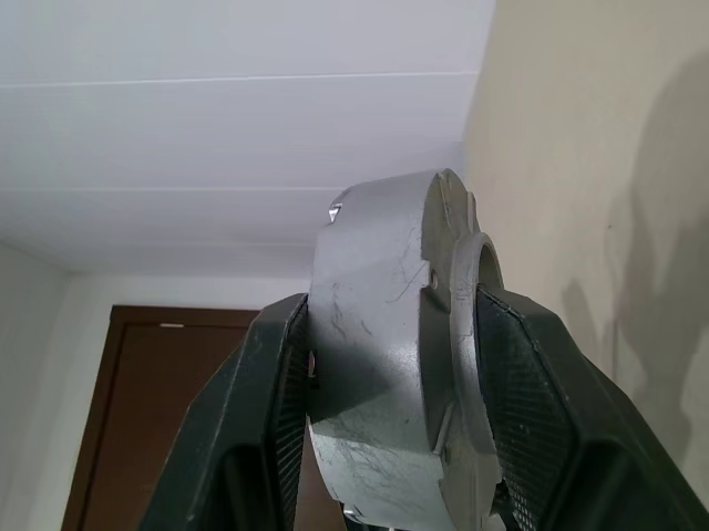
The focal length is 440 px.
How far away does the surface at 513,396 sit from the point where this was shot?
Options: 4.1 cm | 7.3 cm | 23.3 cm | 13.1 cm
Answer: 7.3 cm
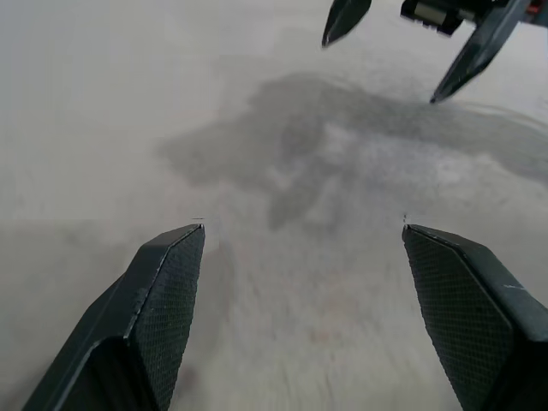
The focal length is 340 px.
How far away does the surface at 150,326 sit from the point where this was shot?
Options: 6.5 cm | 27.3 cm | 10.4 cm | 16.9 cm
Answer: 6.5 cm
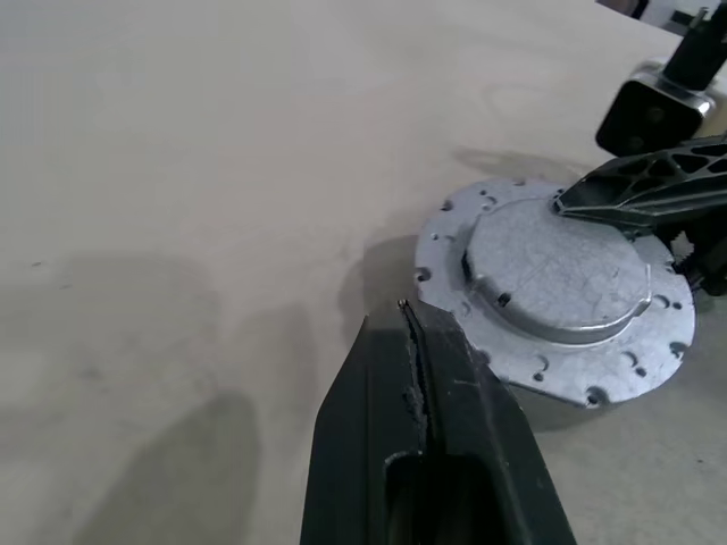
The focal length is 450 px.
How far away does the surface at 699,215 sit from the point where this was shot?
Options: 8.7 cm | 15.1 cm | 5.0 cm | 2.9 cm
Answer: 15.1 cm
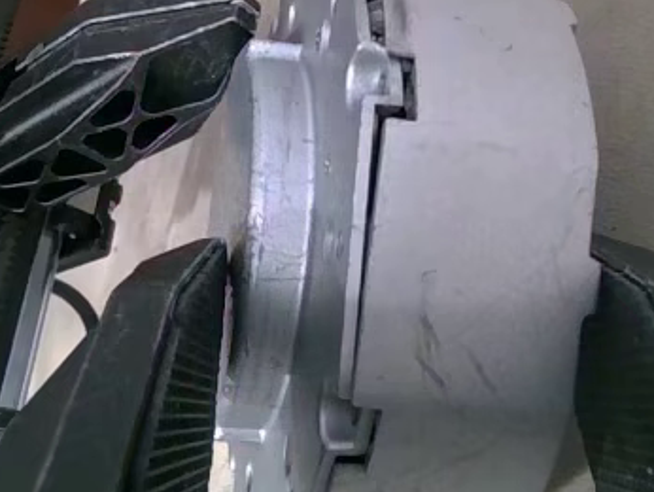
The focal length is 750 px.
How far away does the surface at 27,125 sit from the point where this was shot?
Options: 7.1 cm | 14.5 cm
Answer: 14.5 cm
